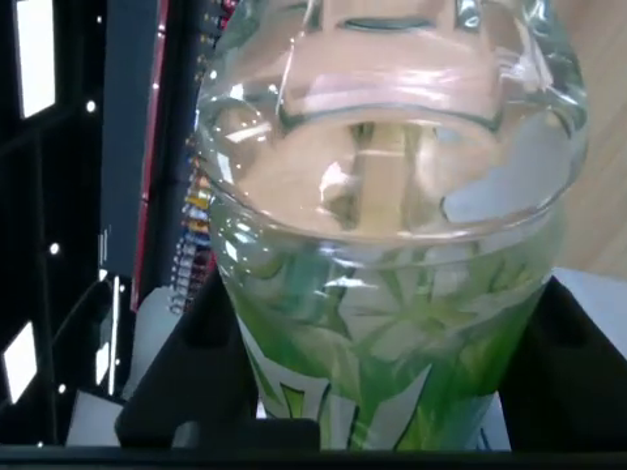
I'm wondering how far point (160,166) is from point (156,62).
(A) 0.24 m
(B) 0.45 m
B
Point (195,37) is how far from point (591,261)?
(A) 1.77 m
(B) 0.46 m
(C) 0.90 m
(D) 3.45 m
A
For this image, determine the depth of point (182,282).
(A) 2.22 m
(B) 3.89 m
(C) 1.26 m
A
distance camera point (144,148)
(A) 3.71 m
(B) 12.78 m
(C) 2.00 m
(D) 6.88 m
C
Work out how far point (182,206) is from the camera's viewpoint.
(A) 4.18 m
(B) 2.05 m
(C) 5.97 m
(D) 2.93 m
B
